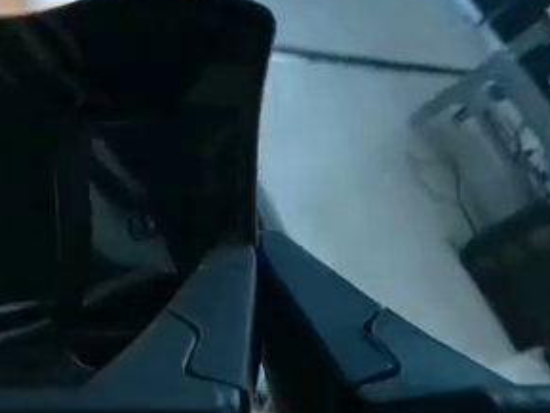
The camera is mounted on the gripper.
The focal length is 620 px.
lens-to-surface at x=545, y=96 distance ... 2.9 m
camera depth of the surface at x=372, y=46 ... 3.3 m
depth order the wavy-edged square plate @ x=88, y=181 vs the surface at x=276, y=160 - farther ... The surface at x=276, y=160
